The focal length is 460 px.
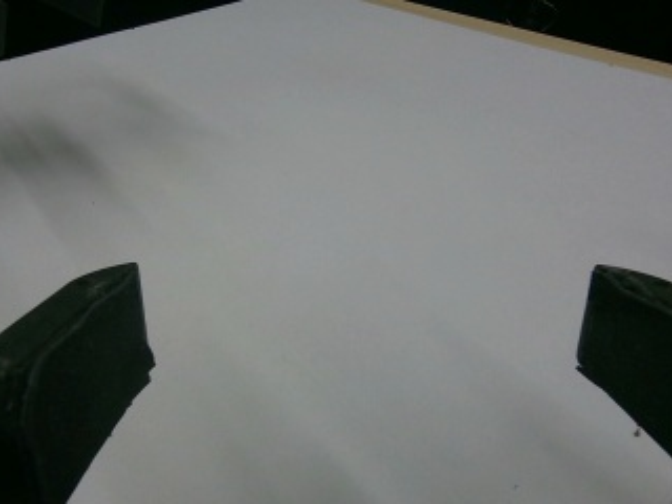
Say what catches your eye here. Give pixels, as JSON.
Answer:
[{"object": "worktop", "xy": [614, 64]}]

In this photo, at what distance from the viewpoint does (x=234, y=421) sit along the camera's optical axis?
0.163 m

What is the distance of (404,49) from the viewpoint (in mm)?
423

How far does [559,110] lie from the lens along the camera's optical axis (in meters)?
0.330

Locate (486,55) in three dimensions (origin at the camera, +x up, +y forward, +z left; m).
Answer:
(0.174, 0.407, -0.133)

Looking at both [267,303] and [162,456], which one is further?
[267,303]

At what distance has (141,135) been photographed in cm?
31.4

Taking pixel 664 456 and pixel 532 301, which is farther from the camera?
pixel 532 301

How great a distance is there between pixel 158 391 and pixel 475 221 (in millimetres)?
172

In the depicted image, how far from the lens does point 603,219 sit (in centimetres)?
24.1

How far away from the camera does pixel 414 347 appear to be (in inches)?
7.29

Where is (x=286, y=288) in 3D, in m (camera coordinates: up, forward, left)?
(-0.017, 0.209, 0.023)

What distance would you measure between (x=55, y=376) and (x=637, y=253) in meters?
0.245

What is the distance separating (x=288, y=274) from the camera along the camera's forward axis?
8.49 inches

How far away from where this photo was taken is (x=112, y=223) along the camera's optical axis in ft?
0.802

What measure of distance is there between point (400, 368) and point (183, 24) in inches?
18.27

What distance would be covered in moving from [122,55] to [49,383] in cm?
45.1

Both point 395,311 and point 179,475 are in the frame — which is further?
point 395,311
